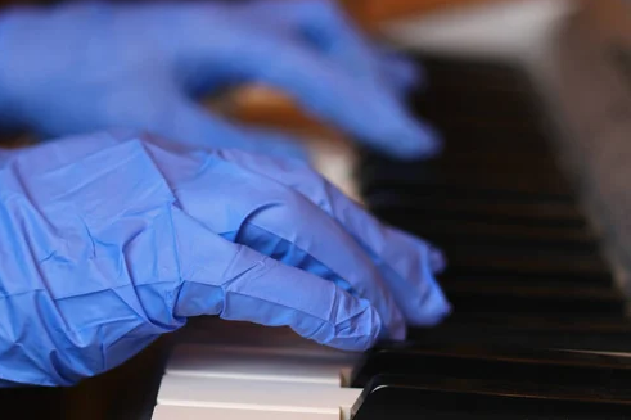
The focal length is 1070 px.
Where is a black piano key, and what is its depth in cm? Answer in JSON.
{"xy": [474, 208], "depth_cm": 37.8}
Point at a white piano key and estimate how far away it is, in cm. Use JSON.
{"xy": [255, 394], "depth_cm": 30.9}
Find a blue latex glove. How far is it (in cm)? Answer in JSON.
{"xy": [185, 68], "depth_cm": 42.4}
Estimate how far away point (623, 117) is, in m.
0.378
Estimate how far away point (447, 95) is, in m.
0.452
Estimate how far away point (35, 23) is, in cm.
42.7
